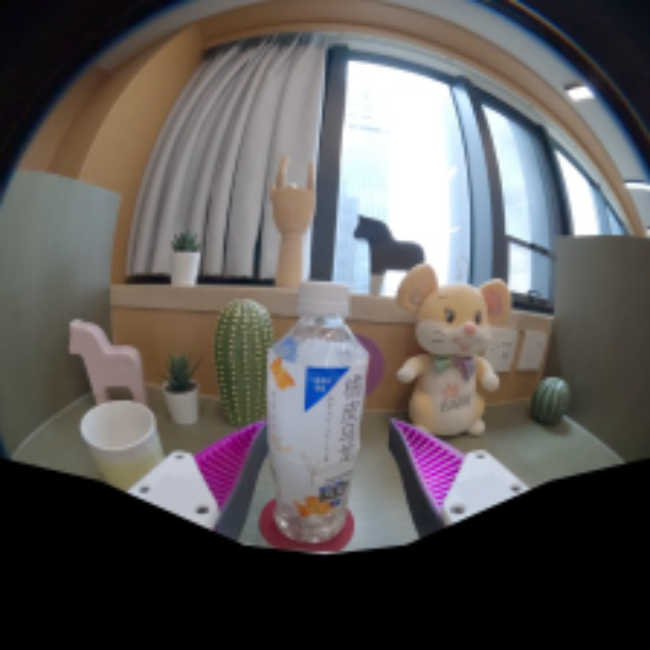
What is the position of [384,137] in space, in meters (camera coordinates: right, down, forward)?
(0.263, -0.834, 0.885)

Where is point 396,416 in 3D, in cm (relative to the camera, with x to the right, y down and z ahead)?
(12.4, 16.3, 41.7)

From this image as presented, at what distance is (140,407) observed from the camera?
20.3cm

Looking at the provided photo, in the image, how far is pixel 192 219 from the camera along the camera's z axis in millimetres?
612

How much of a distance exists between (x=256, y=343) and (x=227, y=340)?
3.9 centimetres

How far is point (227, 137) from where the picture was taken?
1.943 feet

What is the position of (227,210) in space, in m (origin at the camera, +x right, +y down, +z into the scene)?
(-0.277, -0.322, 0.629)

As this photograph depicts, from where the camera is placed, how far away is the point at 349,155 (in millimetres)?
884

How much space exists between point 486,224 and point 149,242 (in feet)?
4.244

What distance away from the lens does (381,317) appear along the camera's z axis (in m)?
0.405

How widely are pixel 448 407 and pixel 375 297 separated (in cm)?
20.5

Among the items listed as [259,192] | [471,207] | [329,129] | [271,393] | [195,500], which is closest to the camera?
[195,500]

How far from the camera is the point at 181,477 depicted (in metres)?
0.074

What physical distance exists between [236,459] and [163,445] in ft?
0.839

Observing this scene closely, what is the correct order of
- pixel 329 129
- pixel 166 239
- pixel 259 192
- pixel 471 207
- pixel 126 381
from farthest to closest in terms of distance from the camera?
pixel 471 207 > pixel 329 129 > pixel 259 192 > pixel 166 239 > pixel 126 381

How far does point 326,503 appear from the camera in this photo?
0.147 meters

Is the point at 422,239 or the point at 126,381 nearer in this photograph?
the point at 126,381

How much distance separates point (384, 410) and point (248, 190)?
65.6 centimetres

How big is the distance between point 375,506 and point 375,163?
1.124m

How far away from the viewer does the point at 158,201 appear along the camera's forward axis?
0.574 meters

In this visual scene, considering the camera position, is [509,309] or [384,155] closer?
[509,309]

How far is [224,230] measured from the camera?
0.637 m

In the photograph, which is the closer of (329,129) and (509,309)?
(509,309)
